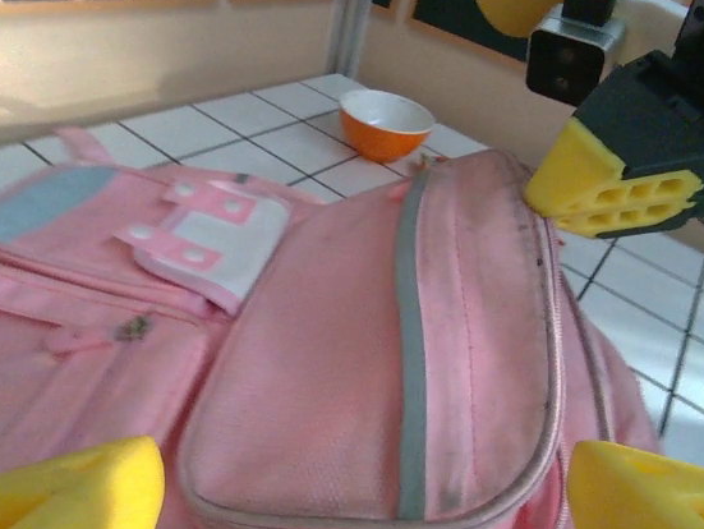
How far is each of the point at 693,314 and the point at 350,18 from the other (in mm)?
651

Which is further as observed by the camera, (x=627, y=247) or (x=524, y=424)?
(x=627, y=247)

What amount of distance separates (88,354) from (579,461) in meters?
0.208

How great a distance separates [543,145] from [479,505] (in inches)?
26.61

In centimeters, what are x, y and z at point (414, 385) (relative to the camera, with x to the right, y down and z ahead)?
(2.3, 4.3, 18.0)

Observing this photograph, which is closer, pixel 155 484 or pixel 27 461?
pixel 155 484

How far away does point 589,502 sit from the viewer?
8.6 cm

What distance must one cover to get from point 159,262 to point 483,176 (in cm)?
17.7

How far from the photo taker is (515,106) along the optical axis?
74.2 centimetres

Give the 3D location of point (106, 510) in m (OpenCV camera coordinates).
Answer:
(-0.036, 0.037, 0.074)

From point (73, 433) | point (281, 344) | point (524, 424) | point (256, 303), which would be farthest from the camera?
point (256, 303)

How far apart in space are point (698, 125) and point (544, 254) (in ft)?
0.255

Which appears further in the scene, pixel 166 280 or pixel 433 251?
pixel 166 280

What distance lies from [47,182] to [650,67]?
0.334 meters

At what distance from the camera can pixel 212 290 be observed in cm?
27.1

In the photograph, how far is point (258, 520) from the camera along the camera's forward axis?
0.546ft

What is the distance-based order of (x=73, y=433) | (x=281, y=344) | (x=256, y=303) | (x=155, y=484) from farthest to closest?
(x=256, y=303), (x=281, y=344), (x=73, y=433), (x=155, y=484)

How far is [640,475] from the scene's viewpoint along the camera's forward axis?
74 millimetres

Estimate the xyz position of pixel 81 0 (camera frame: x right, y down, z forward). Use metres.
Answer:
(-0.270, -0.263, 0.511)

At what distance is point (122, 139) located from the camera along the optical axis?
537 mm

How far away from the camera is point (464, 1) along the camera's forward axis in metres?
0.736

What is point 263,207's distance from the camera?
35.0 centimetres

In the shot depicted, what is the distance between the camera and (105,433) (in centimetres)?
19.5
